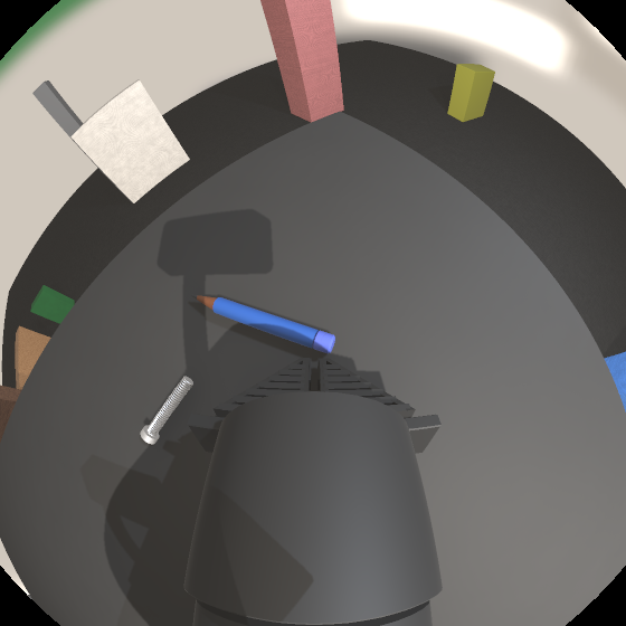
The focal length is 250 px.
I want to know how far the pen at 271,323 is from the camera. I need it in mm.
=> ~134 mm
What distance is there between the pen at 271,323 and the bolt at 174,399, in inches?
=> ~3.0 in
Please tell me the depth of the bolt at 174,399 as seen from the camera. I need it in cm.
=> ~13.0 cm
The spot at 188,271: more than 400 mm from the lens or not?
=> No
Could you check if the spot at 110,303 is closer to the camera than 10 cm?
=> No
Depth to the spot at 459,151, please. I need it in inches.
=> ~54.1 in
